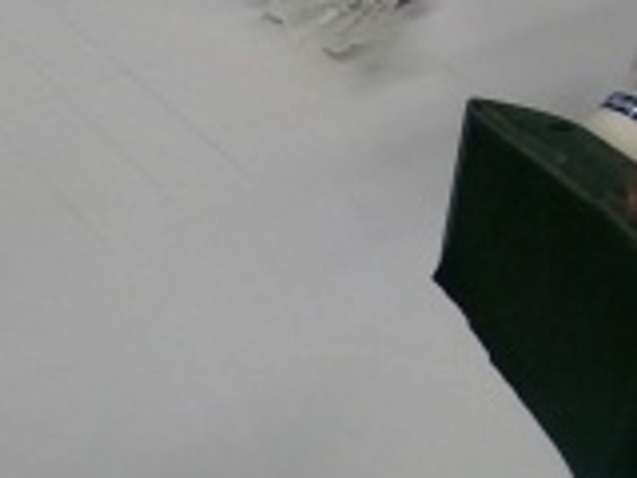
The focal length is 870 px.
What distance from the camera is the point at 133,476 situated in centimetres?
20.6

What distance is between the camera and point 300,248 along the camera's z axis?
0.28 metres

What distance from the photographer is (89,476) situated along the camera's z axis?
0.20 meters

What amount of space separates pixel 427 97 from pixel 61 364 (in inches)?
7.70

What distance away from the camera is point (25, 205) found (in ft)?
0.86

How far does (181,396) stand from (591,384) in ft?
0.50

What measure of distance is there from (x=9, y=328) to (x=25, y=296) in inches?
0.48

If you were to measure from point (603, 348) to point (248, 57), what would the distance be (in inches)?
11.09

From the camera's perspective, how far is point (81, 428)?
0.21m

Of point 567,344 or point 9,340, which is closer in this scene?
point 567,344

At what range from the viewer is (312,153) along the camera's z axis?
31.4 cm

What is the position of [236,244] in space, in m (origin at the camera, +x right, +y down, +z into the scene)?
(-0.026, 0.002, 0.272)

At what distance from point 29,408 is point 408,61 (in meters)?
0.23

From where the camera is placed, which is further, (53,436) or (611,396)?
(53,436)

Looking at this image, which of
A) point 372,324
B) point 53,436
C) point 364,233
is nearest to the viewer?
point 53,436

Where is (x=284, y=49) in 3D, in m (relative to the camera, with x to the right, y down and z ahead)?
(-0.015, -0.079, 0.361)

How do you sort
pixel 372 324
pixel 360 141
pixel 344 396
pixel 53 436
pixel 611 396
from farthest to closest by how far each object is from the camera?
1. pixel 360 141
2. pixel 372 324
3. pixel 344 396
4. pixel 53 436
5. pixel 611 396

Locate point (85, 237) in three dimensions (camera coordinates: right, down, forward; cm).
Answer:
(-7.2, -0.1, 25.9)

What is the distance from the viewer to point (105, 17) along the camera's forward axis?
351 millimetres

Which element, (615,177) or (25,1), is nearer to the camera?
(615,177)

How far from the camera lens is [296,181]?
11.87 inches

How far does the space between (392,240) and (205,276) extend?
0.215 ft

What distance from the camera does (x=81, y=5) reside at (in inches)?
13.94
